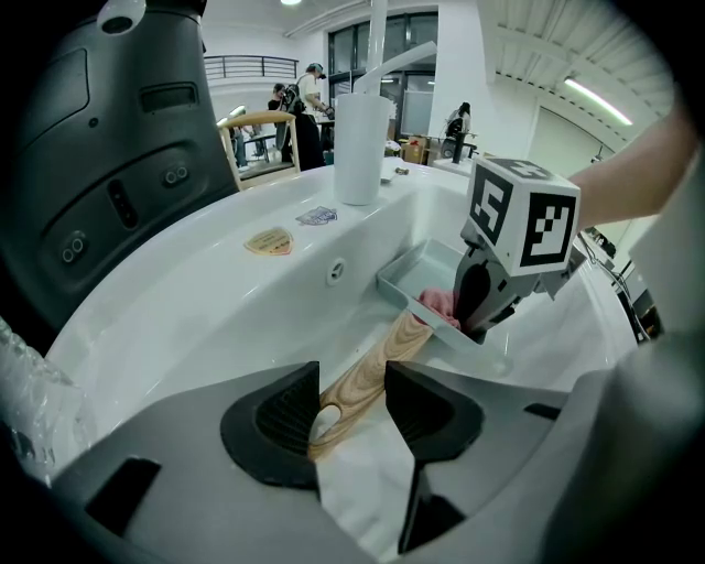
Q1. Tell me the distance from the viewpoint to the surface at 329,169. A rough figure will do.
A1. roughly 0.20 m

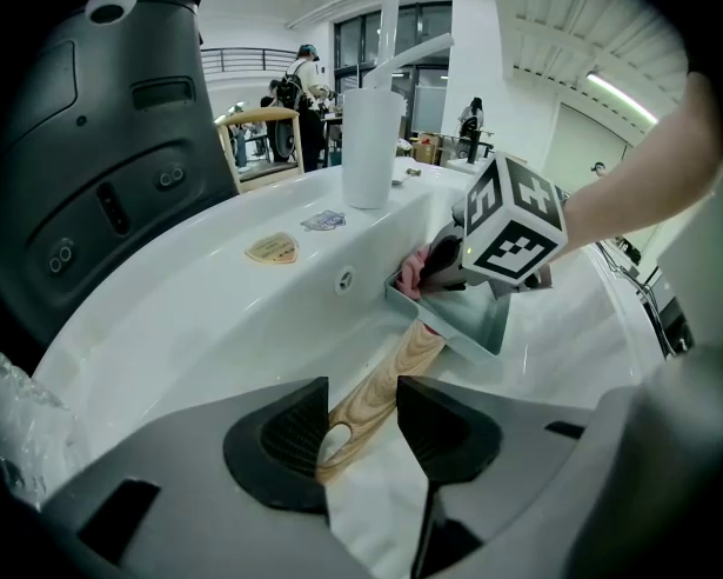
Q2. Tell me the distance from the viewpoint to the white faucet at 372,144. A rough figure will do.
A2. roughly 0.14 m

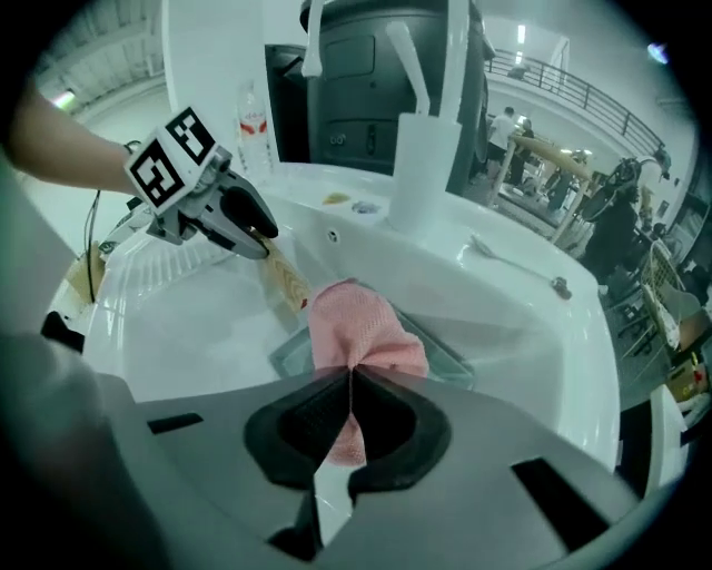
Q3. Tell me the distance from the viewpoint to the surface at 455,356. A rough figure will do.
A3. roughly 0.19 m

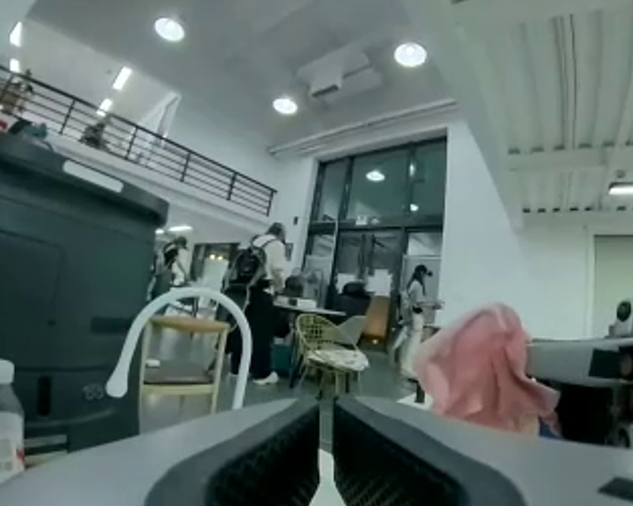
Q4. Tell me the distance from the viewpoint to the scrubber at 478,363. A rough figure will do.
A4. roughly 0.19 m

